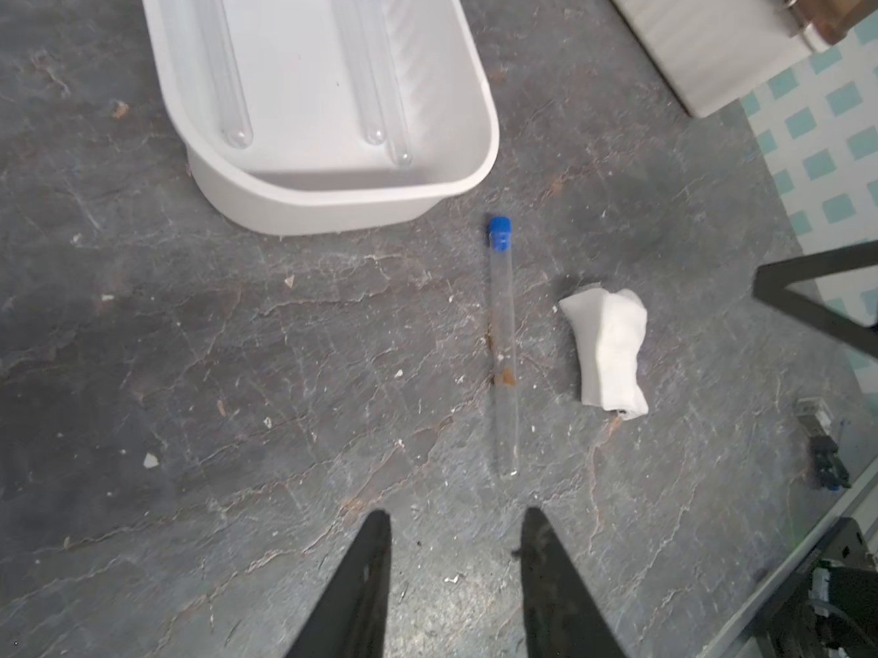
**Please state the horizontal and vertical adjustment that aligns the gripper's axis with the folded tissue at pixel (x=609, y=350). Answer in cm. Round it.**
Move the gripper 11cm right and 8cm down.

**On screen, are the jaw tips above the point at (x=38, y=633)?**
Yes.

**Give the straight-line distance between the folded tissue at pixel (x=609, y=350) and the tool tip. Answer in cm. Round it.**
Estimated at 23cm.

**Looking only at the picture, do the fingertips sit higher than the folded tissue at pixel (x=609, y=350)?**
No.

